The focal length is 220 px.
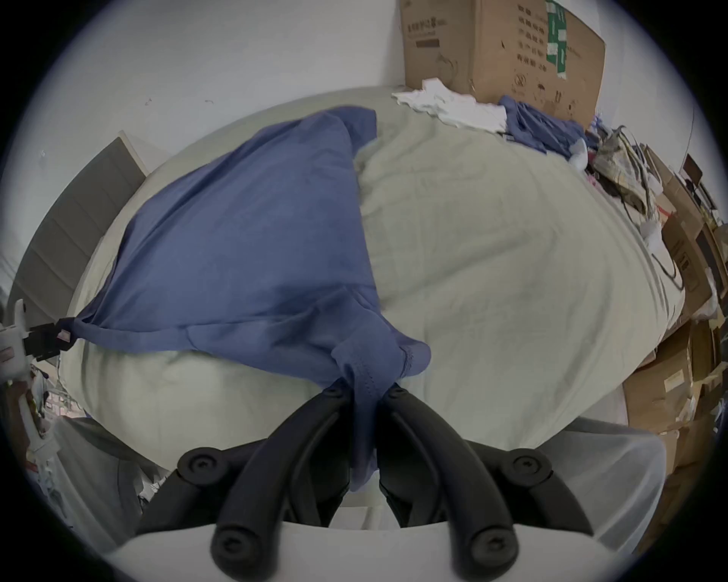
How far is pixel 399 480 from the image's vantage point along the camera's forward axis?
63 millimetres

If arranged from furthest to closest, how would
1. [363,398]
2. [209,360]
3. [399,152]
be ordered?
[399,152], [209,360], [363,398]

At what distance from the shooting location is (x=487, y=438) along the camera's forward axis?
10.6 cm

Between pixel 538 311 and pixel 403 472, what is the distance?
0.532 ft

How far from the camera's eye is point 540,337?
0.132 metres

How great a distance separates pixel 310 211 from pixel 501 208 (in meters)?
0.211

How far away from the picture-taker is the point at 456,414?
0.387 feet

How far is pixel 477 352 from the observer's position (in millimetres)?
136

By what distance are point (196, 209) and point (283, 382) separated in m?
0.304

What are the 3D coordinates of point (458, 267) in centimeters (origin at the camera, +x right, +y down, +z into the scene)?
(8.0, -2.0, 16.9)

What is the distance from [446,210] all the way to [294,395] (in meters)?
0.218

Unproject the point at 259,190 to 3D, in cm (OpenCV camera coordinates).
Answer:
(-13.8, -13.4, 24.3)

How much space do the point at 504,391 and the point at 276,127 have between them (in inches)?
20.21

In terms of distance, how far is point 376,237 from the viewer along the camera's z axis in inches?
7.58

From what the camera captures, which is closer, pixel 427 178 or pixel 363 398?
pixel 363 398

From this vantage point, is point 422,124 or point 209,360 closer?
point 209,360

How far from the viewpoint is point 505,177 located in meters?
0.230

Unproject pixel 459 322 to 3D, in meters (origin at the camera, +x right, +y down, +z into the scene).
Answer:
(0.070, 0.022, 0.148)

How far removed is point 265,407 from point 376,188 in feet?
0.788

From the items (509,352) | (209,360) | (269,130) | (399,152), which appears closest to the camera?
(509,352)

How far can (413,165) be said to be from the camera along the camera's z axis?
0.817 ft

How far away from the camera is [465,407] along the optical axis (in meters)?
0.119

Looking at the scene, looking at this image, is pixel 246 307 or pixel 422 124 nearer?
pixel 246 307
